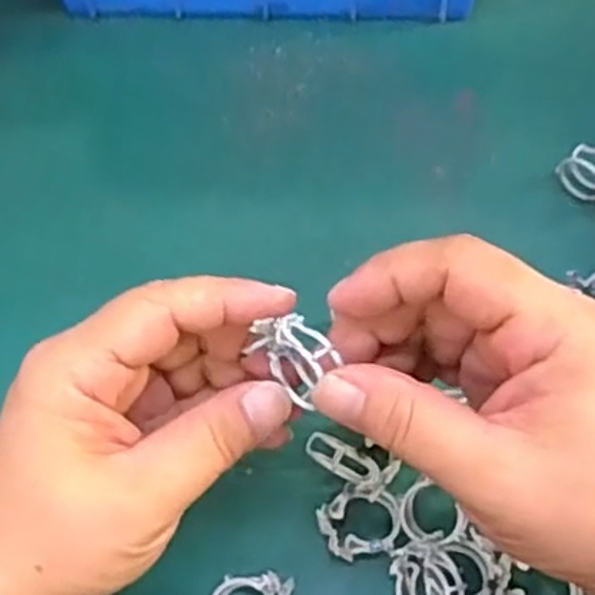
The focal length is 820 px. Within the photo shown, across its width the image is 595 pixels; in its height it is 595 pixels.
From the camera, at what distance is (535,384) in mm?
215

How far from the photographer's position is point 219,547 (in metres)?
0.302

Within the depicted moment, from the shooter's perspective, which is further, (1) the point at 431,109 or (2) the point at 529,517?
(1) the point at 431,109

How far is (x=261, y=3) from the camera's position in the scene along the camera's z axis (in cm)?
43.2

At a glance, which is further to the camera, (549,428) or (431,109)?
(431,109)

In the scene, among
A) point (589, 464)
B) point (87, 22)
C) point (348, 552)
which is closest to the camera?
point (589, 464)

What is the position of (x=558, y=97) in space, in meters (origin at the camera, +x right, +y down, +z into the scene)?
(0.128, -0.098, 0.406)

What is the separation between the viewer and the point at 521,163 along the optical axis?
39.0 centimetres

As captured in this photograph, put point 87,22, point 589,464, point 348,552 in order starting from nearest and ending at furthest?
point 589,464 < point 348,552 < point 87,22

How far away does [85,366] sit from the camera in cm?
22.9

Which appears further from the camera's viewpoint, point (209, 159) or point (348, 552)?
point (209, 159)

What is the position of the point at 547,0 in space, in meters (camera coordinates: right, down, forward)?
(0.134, -0.159, 0.444)

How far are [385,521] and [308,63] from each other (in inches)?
9.47

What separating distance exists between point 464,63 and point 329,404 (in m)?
0.258

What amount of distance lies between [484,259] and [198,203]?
0.647 ft

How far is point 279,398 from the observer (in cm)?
24.8

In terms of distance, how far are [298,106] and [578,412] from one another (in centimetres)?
25.2

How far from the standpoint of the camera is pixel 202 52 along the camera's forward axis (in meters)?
0.431

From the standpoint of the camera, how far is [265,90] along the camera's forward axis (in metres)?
0.419

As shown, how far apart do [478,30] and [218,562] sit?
0.300 meters

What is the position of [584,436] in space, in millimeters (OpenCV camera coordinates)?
(72, 35, 207)

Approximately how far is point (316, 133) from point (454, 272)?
8.07 inches

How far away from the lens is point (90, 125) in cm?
41.4
